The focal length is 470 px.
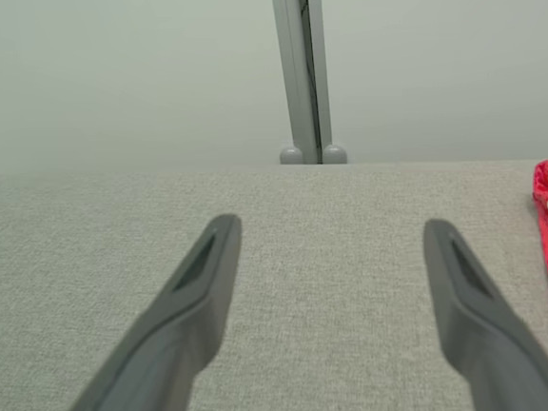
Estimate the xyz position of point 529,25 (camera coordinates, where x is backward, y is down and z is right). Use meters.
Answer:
(-0.587, -0.246, 0.345)

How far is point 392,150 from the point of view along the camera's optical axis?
2.389 ft

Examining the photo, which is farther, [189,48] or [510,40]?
[189,48]

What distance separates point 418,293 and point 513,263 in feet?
0.233

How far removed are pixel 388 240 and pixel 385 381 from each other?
12.0cm

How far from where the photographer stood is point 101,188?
19.05 inches

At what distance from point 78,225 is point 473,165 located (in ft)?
1.206

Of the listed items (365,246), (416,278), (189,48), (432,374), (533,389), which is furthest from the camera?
(189,48)

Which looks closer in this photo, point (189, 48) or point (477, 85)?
point (477, 85)

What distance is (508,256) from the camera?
11.62 inches

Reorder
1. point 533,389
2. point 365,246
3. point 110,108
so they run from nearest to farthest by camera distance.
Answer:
point 533,389 < point 365,246 < point 110,108

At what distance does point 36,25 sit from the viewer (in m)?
0.748

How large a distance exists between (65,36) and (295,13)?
35.7cm

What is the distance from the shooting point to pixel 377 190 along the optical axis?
15.71 inches

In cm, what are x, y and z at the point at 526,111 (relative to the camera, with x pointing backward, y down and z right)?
(-64.6, -14.1, 37.4)

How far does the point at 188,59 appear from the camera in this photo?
0.721 metres

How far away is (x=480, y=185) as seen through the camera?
383 millimetres

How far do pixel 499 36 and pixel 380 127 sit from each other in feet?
0.695

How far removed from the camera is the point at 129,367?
0.071 meters

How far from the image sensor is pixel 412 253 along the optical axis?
31.3cm

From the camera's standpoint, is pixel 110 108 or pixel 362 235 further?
pixel 110 108

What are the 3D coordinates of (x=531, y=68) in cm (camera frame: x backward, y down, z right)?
(-61.5, -19.5, 36.3)

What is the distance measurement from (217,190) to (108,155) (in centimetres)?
47.0
